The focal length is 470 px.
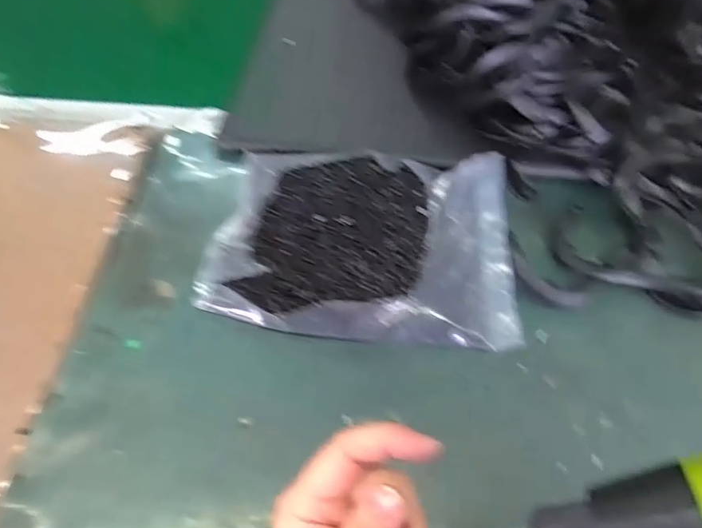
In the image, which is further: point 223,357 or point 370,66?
point 370,66

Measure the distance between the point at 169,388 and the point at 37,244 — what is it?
13.94 inches

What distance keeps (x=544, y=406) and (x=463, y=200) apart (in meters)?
0.230

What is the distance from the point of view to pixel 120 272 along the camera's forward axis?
492mm

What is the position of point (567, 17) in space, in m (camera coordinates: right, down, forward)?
(0.272, -0.307, 0.602)

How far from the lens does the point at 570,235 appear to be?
512 millimetres

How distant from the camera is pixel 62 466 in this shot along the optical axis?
0.380 meters

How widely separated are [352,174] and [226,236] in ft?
0.495

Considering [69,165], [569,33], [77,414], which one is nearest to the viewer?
[77,414]

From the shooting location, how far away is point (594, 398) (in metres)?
0.410

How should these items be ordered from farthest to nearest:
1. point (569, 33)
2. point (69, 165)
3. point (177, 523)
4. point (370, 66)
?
point (370, 66) → point (69, 165) → point (569, 33) → point (177, 523)

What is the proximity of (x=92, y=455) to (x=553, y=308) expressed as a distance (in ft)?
1.415

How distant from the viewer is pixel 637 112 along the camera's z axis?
54.1 centimetres

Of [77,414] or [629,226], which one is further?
[629,226]

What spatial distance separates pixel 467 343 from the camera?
43.6cm

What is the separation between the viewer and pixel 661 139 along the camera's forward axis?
523 mm

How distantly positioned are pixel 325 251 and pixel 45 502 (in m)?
0.310

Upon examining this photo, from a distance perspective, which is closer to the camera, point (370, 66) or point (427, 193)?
point (427, 193)

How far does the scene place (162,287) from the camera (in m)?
0.486

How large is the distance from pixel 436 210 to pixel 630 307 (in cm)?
21.0

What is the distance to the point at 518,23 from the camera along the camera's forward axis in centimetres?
54.1

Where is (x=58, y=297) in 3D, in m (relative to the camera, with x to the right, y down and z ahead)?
(-0.396, 0.046, 0.648)

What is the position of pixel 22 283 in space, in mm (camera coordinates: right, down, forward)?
(-425, 25, 621)
